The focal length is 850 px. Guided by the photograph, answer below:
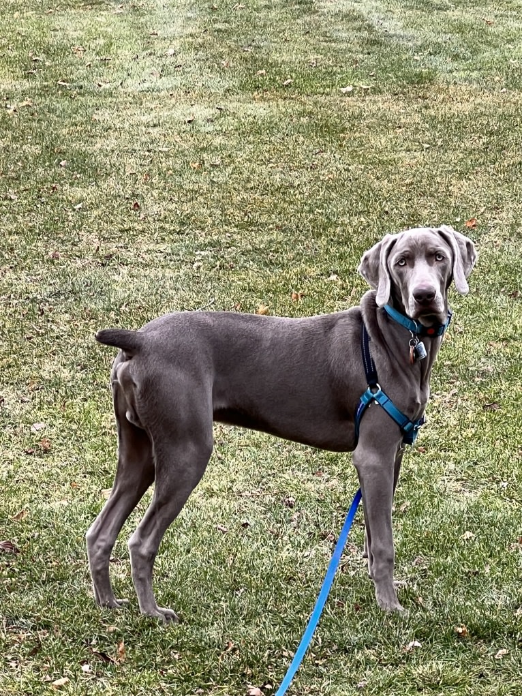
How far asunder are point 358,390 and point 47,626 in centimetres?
199

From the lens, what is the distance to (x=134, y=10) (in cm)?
1906

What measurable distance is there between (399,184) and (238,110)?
4010 mm

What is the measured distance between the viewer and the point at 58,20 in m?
18.7

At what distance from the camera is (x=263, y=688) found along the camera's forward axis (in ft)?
12.8

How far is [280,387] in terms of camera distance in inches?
171

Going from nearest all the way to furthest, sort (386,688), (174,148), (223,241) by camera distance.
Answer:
(386,688) < (223,241) < (174,148)

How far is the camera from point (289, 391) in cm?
437

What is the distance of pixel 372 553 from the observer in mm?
4355

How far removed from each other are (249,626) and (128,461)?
104cm

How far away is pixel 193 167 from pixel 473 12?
969 centimetres

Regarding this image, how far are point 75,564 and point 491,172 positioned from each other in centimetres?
883

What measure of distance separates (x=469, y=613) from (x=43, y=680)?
2.11 meters

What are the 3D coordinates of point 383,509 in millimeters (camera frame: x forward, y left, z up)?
(4258, -614, -811)

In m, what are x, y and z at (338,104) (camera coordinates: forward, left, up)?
(14.23, -1.30, 4.08)

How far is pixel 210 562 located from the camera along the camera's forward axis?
193 inches

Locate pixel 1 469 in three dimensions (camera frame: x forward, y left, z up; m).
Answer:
(6.00, 1.84, -0.86)

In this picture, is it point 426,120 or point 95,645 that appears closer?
point 95,645

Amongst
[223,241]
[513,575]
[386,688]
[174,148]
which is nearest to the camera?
[386,688]

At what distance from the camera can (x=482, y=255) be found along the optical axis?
9383 millimetres

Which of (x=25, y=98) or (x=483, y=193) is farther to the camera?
(x=25, y=98)

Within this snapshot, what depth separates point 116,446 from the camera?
20.4 ft
